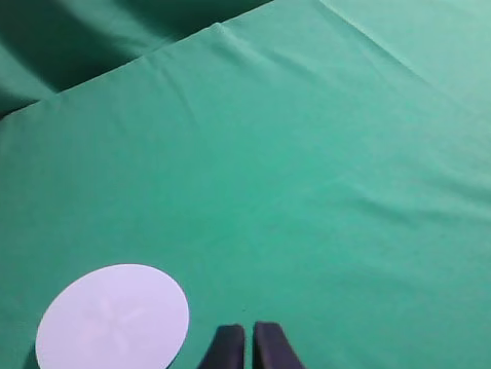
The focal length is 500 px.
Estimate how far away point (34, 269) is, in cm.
46.7
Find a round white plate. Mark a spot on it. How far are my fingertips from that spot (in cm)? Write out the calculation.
Where the fingertips would meet: pixel (251, 362), depth ≈ 12.0 cm
Round white plate: pixel (112, 331), depth ≈ 39.0 cm
Ahead = object depth - fingertip depth = 39.0 - 12.0 = 27.0 cm
Right of the fingertips ≈ -10.2 cm
Down from the fingertips ≈ 4.7 cm
Total distance = sqrt(ahead^2 + right^2 + down^2) = sqrt(27.0^2 + (-10.2)^2 + 4.7^2) = 29.2 cm
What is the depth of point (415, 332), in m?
0.339
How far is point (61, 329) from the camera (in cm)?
39.6
